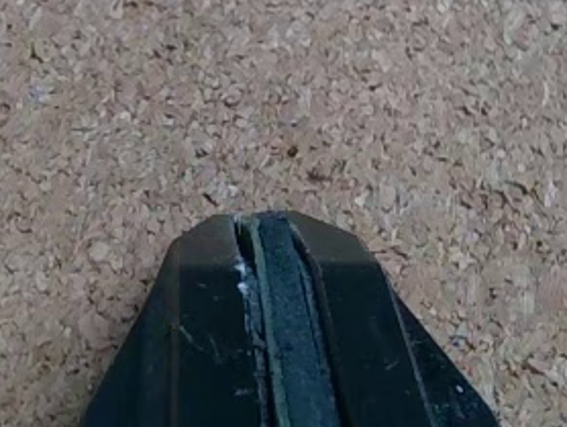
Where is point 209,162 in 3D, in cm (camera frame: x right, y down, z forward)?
(-1.0, -0.7, 11.1)

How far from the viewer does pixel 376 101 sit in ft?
0.382

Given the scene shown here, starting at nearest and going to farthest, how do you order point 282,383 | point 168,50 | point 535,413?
point 282,383 < point 535,413 < point 168,50

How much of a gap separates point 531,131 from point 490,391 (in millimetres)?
37

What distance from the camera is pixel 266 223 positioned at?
9.2 centimetres

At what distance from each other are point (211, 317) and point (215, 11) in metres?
0.065

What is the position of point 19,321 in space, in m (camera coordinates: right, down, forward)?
(-0.033, 0.014, 0.099)

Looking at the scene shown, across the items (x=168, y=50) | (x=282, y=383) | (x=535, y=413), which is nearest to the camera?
(x=282, y=383)

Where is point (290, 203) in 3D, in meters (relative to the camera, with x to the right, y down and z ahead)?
(0.001, -0.001, 0.109)

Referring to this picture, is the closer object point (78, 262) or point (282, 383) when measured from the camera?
point (282, 383)

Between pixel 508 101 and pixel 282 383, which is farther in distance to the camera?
pixel 508 101

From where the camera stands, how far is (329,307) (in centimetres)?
7.5

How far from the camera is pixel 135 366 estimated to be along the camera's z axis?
0.072 metres

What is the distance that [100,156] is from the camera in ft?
0.361

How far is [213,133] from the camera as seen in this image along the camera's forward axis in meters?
0.113

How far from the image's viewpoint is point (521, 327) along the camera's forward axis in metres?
0.102

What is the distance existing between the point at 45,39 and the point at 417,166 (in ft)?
0.190

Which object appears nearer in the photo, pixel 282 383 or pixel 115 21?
pixel 282 383

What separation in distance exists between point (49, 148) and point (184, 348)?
0.053 meters

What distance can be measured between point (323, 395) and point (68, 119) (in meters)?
0.064

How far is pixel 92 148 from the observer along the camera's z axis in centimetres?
11.1

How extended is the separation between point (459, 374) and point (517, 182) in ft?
0.146

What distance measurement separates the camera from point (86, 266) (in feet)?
0.338
